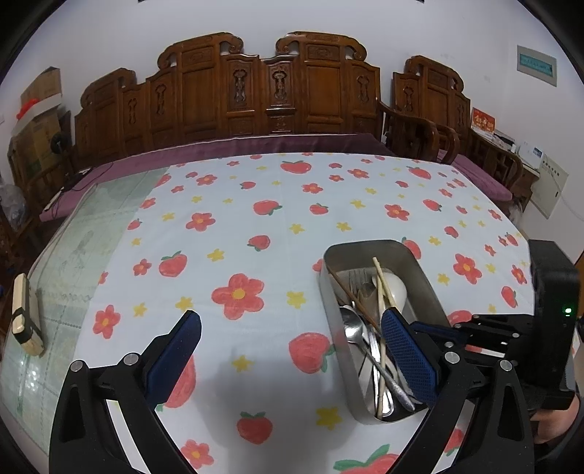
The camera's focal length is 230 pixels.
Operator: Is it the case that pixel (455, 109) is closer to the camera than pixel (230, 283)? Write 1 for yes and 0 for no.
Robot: 0
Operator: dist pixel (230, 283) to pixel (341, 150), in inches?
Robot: 34.4 inches
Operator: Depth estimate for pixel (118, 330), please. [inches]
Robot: 8.9 inches
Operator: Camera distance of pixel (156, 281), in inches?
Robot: 11.5 inches
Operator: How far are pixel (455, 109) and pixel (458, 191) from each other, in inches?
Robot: 46.4 inches
